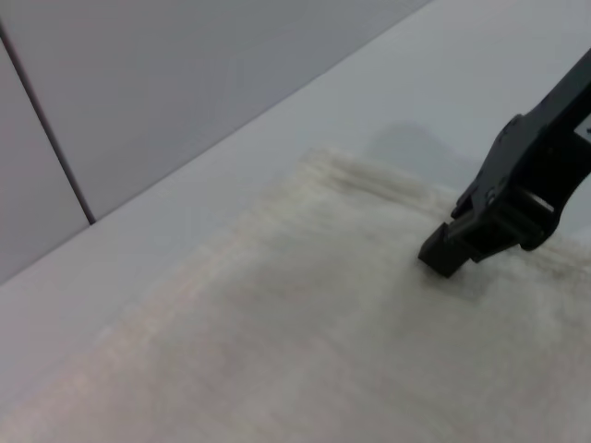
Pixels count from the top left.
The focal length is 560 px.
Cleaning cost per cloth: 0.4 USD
Depth to pixel column 449, row 70, please. ~46.6cm
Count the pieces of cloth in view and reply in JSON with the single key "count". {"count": 1}
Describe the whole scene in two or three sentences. A pale, off-white cloth lies on a smooth white surface, filling much of the lower part of the view. A black gripper reaches in from the right, with its tip at the cloth. Behind the surface is a plain grey panelled wall with a dark seam at the left.
closer one? pixel column 240, row 274 / the towel at column 278, row 351 the towel at column 278, row 351
Let me know the depth of pixel column 511, row 203. ~23.1cm
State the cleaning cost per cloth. 0.4 USD
Are the camera and the grey panelled wall at column 186, row 75 separated by more than 59cm? (yes/no) no
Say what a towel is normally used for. A towel is normally used for drying or wiping things.
